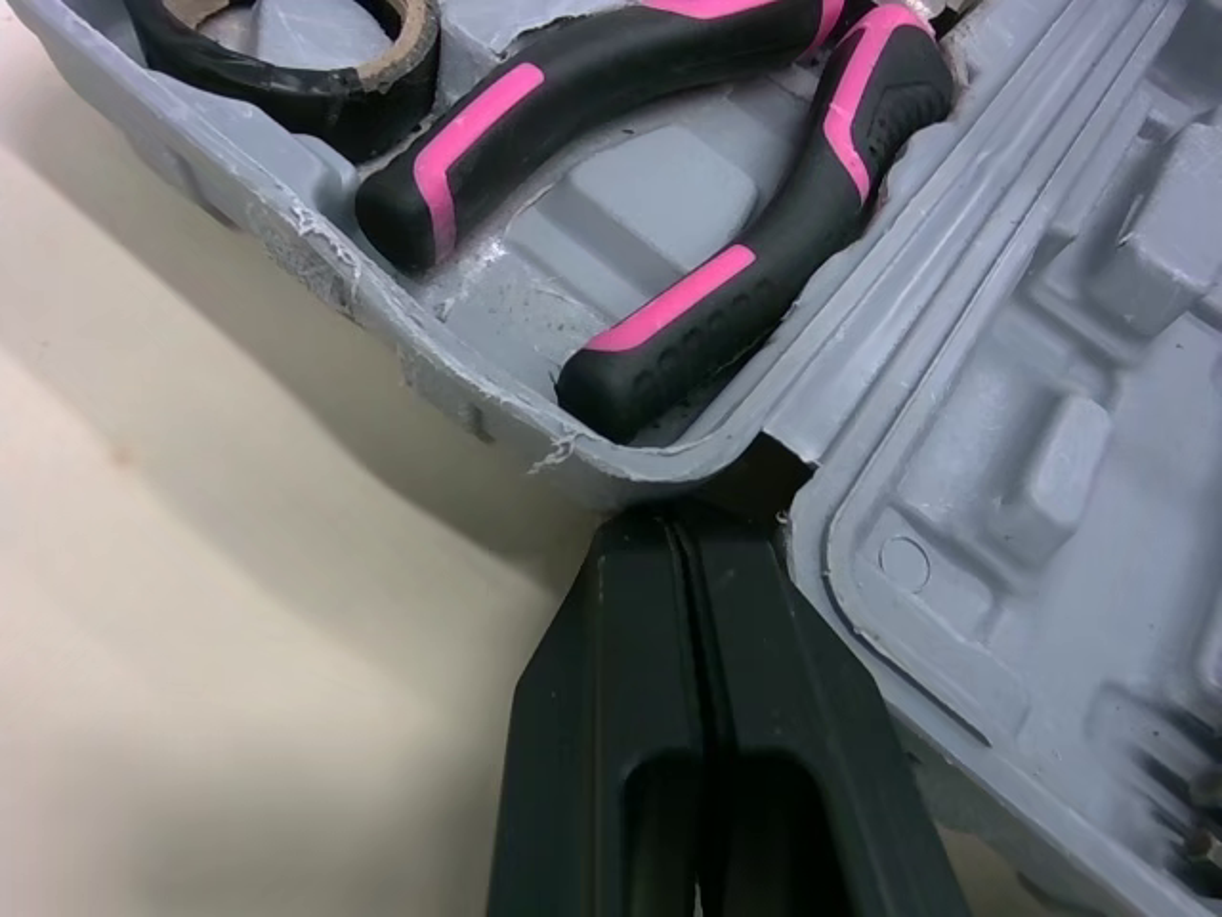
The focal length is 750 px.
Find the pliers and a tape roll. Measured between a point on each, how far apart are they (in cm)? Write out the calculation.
Pliers: at (596, 67), depth ≈ 10.7 cm
Tape roll: at (363, 109), depth ≈ 10.3 cm
Difference in the image plane ≈ 3.3 cm
Depth difference = 10.7 − 10.3 = 0.4 cm
Straight-line distance = √(difference in the image plane² + depth difference²) = √(3.3² + 0.4²) = 3.3 cm
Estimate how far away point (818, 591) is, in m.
0.078
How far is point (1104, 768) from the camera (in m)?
0.093
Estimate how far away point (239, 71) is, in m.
0.094
